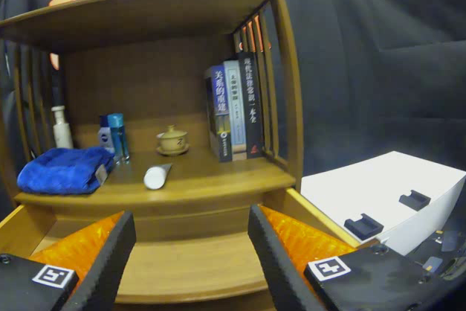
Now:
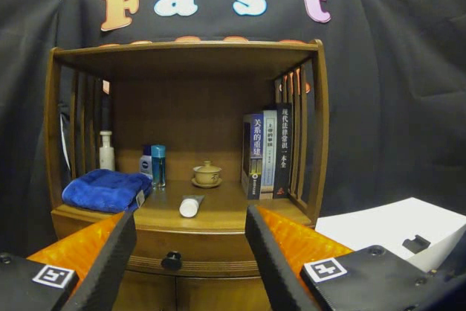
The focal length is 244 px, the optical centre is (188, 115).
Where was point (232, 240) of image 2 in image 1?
[206, 209]
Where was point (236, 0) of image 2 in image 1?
out of view
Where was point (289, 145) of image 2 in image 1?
[256, 97]
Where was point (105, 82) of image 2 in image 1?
[53, 55]
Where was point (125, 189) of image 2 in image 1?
[83, 165]
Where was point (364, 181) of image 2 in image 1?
[340, 139]
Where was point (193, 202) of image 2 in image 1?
[159, 171]
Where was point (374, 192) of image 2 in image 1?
[352, 150]
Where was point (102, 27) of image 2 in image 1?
[50, 5]
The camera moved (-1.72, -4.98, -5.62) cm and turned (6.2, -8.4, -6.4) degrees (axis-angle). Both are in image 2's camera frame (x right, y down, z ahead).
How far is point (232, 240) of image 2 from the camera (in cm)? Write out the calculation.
In image 1: (206, 209)
Lens distortion: too large to triangulate
Depth: about 40.1 cm
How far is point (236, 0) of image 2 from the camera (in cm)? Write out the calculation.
In image 1: out of view, so can't triangulate
Depth: about 116.8 cm
